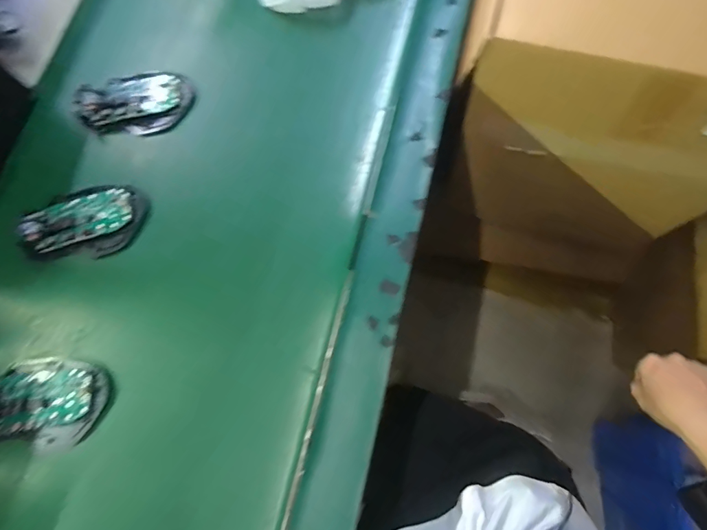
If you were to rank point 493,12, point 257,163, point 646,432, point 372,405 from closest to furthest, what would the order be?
1. point 372,405
2. point 493,12
3. point 257,163
4. point 646,432

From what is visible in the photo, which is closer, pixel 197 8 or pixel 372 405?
pixel 372 405

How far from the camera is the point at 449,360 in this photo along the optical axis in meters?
1.083

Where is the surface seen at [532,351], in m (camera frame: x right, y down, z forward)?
(0.461, 0.221, 0.983)

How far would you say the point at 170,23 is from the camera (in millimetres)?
521

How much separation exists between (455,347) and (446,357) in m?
0.038

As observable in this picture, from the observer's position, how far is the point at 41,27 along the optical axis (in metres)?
0.518

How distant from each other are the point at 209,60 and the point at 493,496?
1.988 ft

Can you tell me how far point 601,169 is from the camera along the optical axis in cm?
48.9

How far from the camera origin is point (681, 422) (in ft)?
1.105

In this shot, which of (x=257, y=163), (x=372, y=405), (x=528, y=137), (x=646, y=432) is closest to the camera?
(x=372, y=405)

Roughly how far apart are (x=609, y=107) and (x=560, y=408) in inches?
31.43

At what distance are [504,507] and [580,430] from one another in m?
0.742

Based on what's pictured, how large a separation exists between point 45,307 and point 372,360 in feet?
1.104

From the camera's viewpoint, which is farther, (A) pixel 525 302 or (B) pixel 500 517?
(A) pixel 525 302

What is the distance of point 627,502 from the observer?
855 mm

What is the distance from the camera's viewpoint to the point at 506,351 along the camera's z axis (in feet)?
3.347

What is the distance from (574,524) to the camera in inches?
15.12

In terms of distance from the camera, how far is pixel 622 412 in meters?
0.939

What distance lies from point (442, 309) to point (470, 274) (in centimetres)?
12.6

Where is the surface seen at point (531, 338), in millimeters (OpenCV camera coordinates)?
(462, 189, 989)

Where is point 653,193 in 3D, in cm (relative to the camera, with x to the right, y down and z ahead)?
(41.0, -9.7, 50.7)
